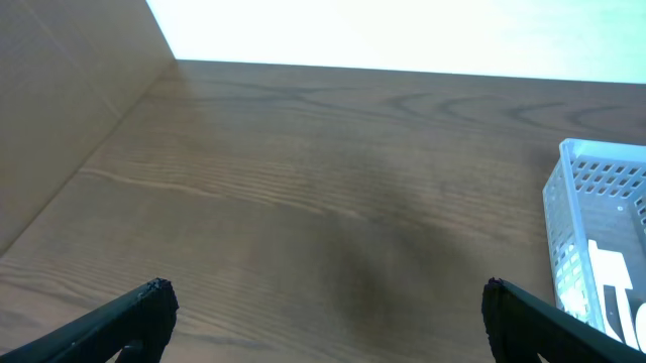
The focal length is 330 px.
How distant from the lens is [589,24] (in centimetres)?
50.4

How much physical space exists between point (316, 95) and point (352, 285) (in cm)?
37.2

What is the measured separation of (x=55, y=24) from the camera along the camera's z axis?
49.8 centimetres

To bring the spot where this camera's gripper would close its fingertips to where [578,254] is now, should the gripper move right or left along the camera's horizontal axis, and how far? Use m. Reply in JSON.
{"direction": "right", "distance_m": 0.243}

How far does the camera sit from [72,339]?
6.0 cm

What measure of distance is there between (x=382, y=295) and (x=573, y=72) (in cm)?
52.6

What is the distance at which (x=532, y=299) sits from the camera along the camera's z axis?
7.7 cm

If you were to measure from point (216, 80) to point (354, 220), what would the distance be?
1.467ft

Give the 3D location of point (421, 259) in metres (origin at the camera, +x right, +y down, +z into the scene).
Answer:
(0.120, 0.097, 0.408)

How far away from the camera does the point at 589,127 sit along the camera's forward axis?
508mm

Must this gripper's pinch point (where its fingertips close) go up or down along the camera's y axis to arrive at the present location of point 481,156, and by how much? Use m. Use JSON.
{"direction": "up", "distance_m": 0.072}

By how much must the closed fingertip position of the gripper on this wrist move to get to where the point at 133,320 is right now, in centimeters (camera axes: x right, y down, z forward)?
(-4.4, -0.1, -1.9)

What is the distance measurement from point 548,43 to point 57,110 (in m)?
0.81

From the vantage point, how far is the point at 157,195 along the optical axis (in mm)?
515

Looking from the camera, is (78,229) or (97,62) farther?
(97,62)

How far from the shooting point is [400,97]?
1.952 ft

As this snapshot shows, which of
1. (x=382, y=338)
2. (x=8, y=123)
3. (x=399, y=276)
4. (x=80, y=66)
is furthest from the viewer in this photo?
(x=80, y=66)

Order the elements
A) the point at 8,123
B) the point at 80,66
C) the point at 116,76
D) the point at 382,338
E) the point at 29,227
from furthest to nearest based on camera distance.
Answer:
1. the point at 116,76
2. the point at 80,66
3. the point at 29,227
4. the point at 8,123
5. the point at 382,338

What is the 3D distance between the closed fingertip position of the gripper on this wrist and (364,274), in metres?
0.32

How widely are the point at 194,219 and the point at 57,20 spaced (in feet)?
1.23

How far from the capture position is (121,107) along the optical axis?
638 mm

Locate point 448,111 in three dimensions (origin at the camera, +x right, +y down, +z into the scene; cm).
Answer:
(21.1, -12.1, 56.0)

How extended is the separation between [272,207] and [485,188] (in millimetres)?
305

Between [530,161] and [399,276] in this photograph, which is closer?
[399,276]

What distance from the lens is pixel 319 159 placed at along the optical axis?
1.724ft

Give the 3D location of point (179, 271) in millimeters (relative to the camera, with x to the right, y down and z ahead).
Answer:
(-194, 119, 432)

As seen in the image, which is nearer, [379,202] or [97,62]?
[379,202]
